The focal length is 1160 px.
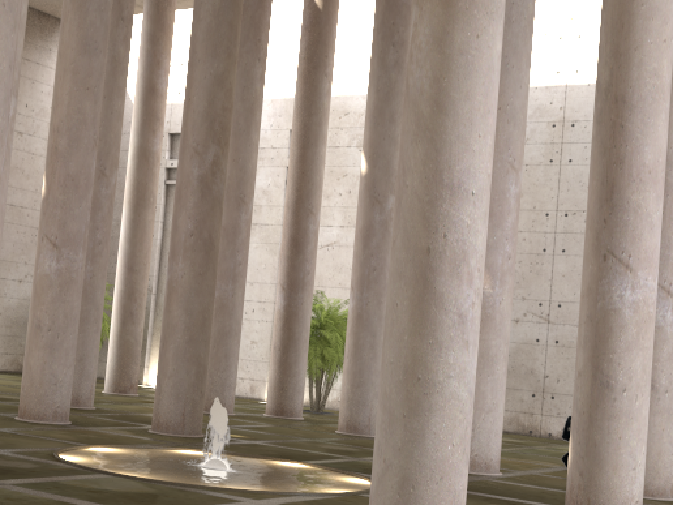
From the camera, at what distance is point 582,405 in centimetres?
1296

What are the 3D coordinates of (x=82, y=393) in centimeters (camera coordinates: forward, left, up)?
(2133, 475, -265)

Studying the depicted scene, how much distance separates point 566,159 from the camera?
2768 centimetres

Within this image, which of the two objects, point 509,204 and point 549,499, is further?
point 509,204

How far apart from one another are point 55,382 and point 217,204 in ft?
12.4

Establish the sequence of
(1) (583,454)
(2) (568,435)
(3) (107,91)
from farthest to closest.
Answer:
(3) (107,91), (2) (568,435), (1) (583,454)

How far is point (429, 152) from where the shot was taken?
9.79 meters

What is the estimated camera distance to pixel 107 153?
21707 millimetres

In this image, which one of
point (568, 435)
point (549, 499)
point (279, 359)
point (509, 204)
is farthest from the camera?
point (279, 359)

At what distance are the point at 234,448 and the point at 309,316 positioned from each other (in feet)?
27.9

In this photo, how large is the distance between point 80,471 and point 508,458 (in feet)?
32.2

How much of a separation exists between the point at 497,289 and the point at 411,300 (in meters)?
7.50

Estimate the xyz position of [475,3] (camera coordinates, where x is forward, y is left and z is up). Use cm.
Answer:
(987, -115, 209)

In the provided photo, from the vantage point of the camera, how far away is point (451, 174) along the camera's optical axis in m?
9.74

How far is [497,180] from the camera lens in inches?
674

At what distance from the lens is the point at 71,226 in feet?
58.3

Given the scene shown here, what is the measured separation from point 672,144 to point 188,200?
280 inches

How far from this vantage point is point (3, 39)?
937 centimetres

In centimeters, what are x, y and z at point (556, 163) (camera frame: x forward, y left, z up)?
(2779, -510, 208)

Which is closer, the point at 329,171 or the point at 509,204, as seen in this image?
the point at 509,204

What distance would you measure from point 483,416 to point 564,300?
11.0 metres

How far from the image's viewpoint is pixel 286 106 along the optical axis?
3163 cm

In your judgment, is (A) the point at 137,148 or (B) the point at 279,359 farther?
(A) the point at 137,148
